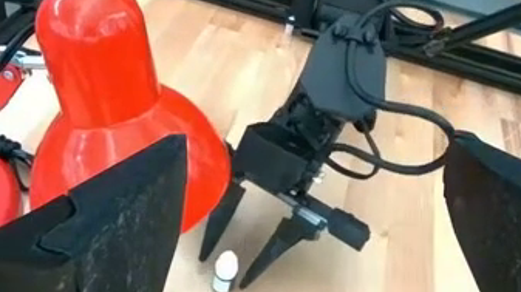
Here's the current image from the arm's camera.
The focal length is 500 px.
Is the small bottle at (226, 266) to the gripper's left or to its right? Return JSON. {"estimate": "left"}
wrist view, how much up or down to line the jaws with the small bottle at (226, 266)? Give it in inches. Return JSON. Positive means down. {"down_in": 8.9}
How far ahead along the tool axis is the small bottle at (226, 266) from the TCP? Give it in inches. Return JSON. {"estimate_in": 8.9}
